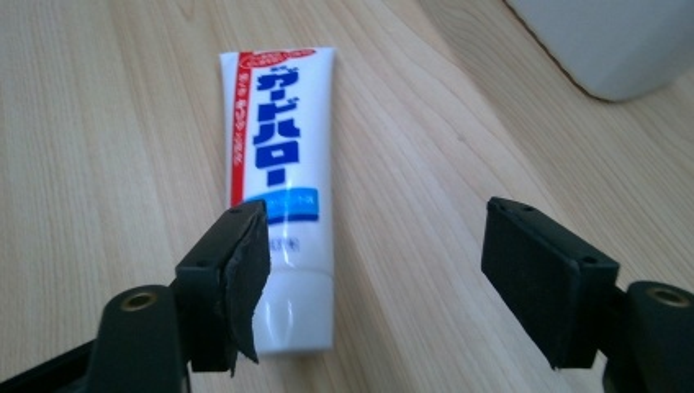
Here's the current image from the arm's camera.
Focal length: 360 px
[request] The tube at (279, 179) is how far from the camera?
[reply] Approximately 0.145 metres.
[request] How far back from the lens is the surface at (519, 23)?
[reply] Approximately 0.219 metres.
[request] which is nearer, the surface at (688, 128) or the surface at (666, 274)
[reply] The surface at (666, 274).
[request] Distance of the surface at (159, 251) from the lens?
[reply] Approximately 0.157 metres.
